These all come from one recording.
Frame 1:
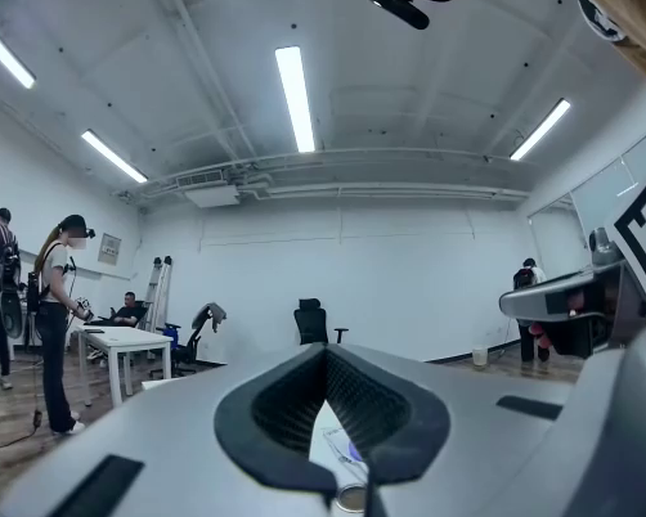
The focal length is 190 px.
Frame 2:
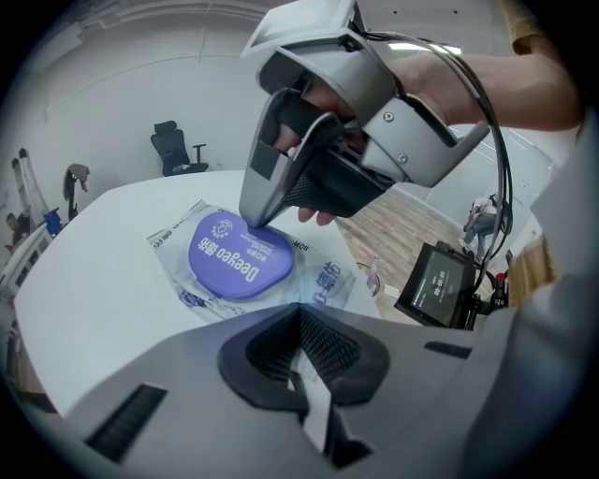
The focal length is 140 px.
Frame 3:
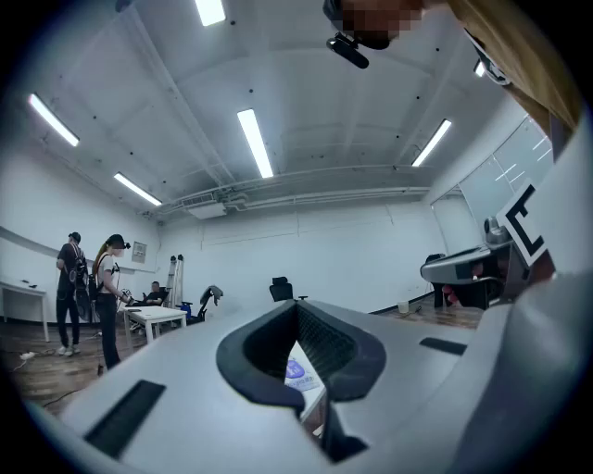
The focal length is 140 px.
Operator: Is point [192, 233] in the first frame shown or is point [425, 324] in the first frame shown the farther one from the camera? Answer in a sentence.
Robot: From the camera's viewpoint, the farther of point [192, 233] in the first frame shown and point [425, 324] in the first frame shown is point [192, 233] in the first frame shown.
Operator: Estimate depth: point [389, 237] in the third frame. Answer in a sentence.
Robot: The depth of point [389, 237] in the third frame is 3.17 m.
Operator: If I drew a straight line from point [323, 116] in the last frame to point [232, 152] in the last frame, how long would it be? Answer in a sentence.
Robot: The Euclidean distance from point [323, 116] in the last frame to point [232, 152] in the last frame measures 1.90 m.
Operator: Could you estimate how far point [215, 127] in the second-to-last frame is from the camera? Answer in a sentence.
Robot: In camera coordinates, point [215, 127] in the second-to-last frame has a depth of 1.70 m.
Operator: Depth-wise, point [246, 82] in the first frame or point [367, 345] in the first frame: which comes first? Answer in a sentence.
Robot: When point [246, 82] in the first frame and point [367, 345] in the first frame are compared by distance to the camera, the closer is point [246, 82] in the first frame.
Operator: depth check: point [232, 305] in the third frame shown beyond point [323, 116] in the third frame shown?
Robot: yes
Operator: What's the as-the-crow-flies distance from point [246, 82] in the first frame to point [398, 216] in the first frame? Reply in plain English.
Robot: Straight-line distance, point [246, 82] in the first frame to point [398, 216] in the first frame: 3.03 m.
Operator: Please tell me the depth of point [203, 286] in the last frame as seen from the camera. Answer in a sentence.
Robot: Point [203, 286] in the last frame lies at roughly 2.95 m from the camera.
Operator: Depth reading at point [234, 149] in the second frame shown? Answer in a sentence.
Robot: From where the picture was taken, point [234, 149] in the second frame shown is about 2.10 m away.
